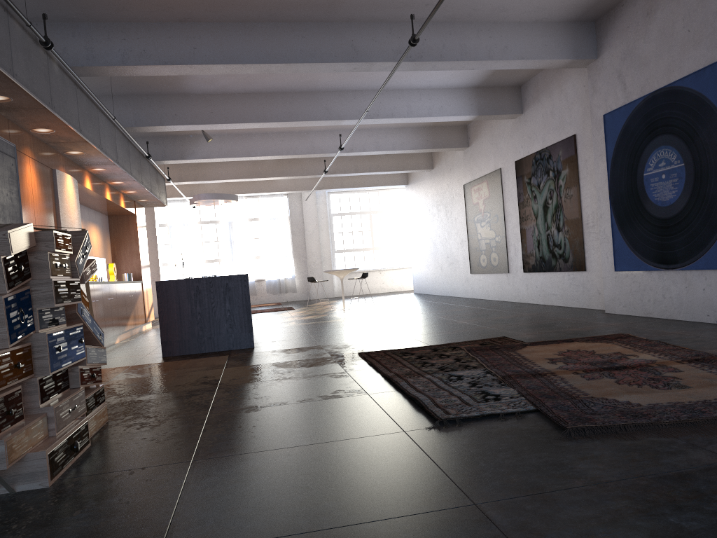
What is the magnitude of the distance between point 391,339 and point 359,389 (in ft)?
10.1

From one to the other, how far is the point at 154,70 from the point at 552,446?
6.63 m

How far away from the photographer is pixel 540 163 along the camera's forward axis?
10759 millimetres

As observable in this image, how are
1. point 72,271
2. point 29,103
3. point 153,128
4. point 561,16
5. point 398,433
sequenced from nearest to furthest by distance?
point 398,433
point 72,271
point 29,103
point 561,16
point 153,128

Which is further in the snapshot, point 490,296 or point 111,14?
point 490,296

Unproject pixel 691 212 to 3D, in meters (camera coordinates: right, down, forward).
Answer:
(3.39, -0.77, 6.85)

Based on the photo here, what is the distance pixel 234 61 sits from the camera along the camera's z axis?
7428 mm

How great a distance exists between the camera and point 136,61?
7195 mm

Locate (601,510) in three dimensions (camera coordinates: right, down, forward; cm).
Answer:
(74, 78, 212)

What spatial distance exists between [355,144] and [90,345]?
10.00 m

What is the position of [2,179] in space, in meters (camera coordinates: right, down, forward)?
(-2.93, -0.79, 4.76)

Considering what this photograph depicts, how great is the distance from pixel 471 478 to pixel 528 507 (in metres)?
0.37

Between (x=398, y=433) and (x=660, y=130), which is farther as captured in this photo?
(x=660, y=130)

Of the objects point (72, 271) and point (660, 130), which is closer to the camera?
point (72, 271)

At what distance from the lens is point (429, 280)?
59.9 feet

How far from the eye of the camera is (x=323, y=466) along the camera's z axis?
2.86m

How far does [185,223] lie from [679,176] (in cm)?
1726

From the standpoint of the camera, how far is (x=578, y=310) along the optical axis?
9.39 meters

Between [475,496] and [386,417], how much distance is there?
1395mm

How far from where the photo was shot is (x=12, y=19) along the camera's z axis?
5.27m

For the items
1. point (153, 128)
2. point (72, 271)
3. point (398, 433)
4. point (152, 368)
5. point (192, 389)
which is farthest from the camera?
point (153, 128)

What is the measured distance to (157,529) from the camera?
2270 millimetres

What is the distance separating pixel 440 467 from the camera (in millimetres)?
2704
